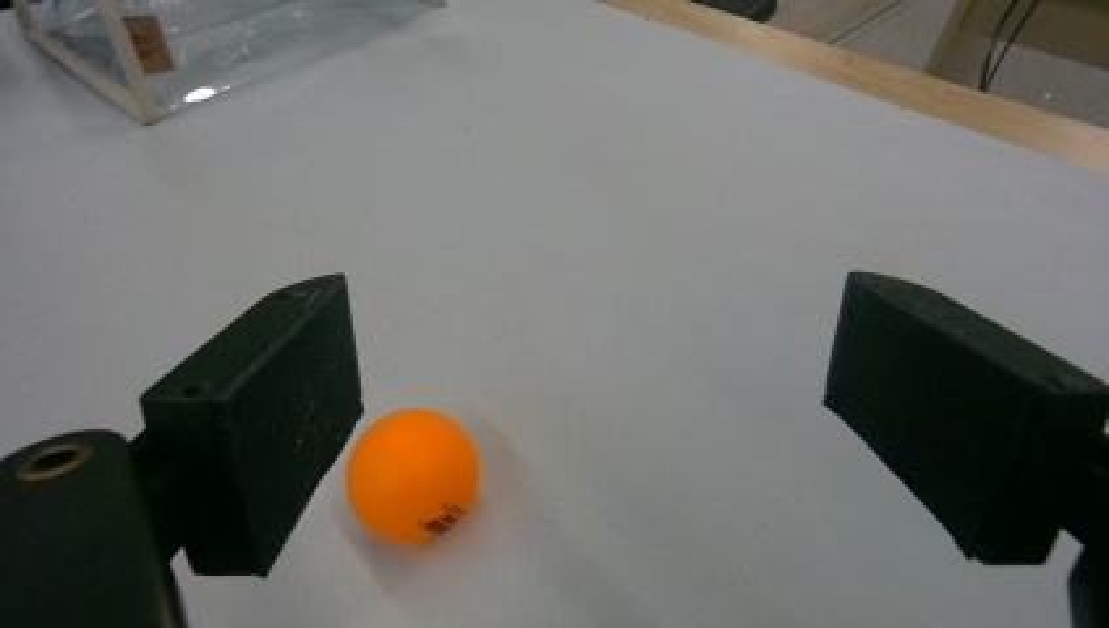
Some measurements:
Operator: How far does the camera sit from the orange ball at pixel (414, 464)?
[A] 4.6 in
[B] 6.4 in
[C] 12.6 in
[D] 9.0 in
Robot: [B]
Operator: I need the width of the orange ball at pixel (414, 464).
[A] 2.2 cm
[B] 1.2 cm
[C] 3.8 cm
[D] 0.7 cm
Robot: [C]
